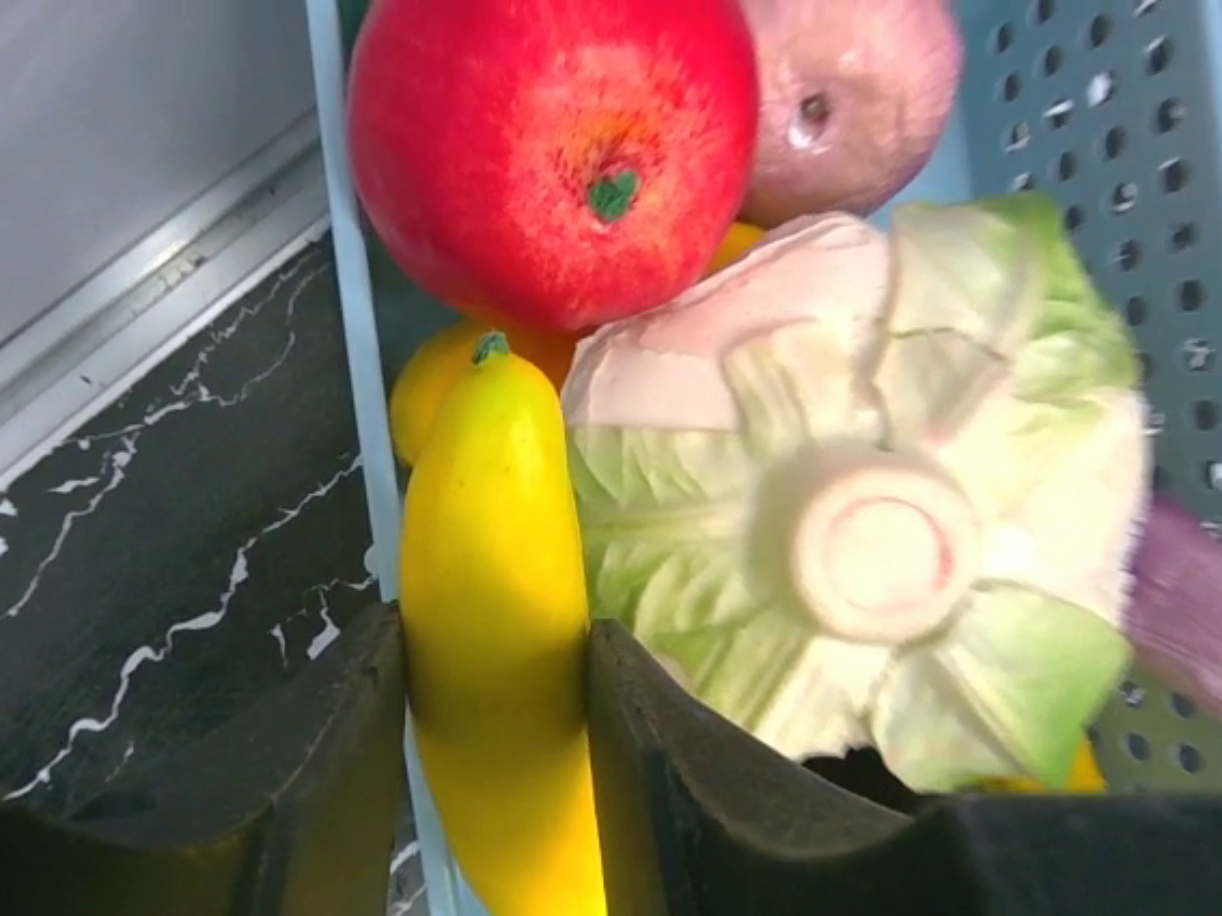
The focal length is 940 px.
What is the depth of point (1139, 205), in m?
0.233
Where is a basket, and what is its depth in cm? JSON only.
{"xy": [1100, 119], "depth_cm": 23.7}
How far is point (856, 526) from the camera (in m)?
0.158
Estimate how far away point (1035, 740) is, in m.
0.170
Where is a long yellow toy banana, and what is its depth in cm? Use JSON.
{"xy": [490, 544], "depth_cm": 12.7}
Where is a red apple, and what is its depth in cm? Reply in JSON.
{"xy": [554, 117], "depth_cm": 14.3}
